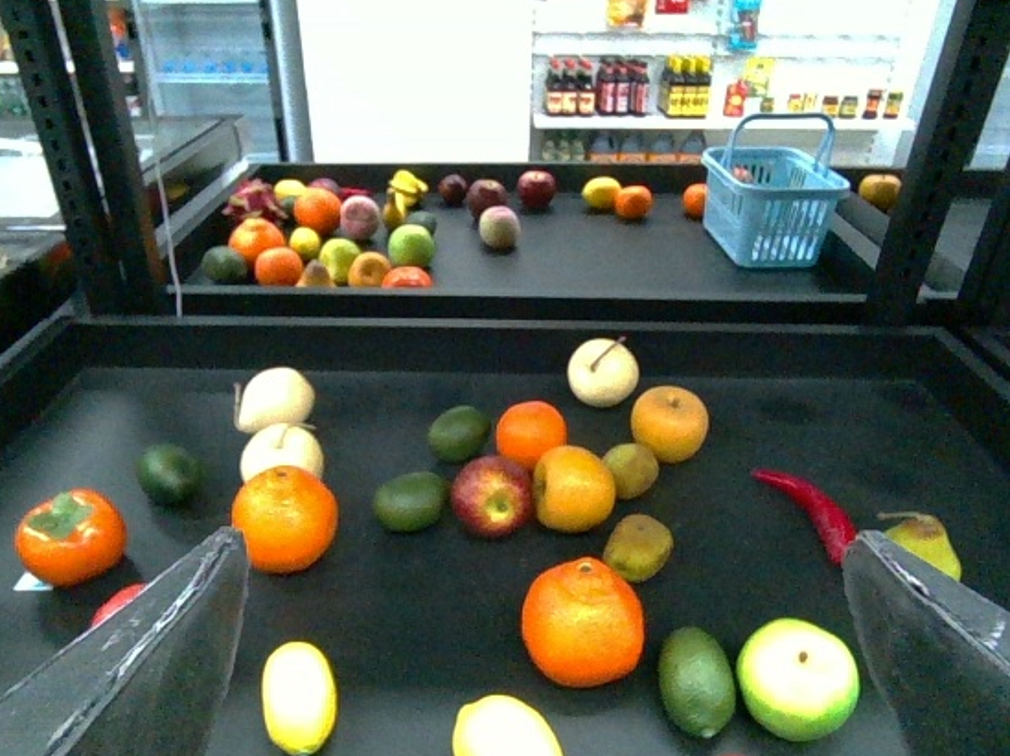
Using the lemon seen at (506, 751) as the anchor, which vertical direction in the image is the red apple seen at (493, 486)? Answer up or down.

up

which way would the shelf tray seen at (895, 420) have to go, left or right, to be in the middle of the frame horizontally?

left

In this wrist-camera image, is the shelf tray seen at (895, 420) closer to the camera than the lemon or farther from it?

farther

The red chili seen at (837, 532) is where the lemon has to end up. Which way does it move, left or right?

right

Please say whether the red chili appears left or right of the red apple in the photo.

right

